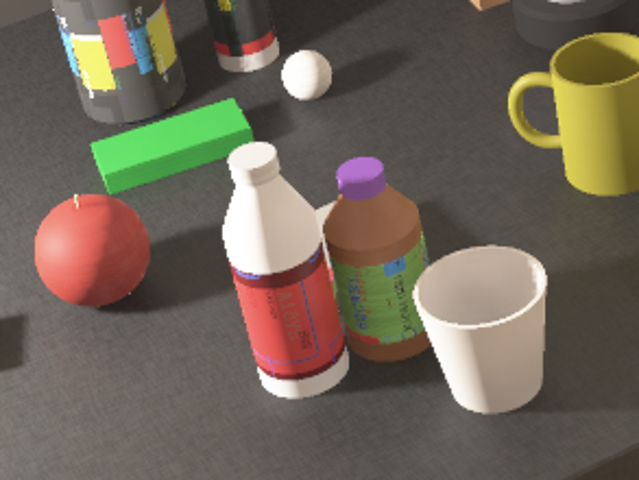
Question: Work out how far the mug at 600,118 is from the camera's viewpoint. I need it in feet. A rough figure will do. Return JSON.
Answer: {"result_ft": 5}

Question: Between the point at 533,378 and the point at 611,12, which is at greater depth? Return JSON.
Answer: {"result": "point at 611,12"}

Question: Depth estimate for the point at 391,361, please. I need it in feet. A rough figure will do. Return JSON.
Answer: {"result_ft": 4}

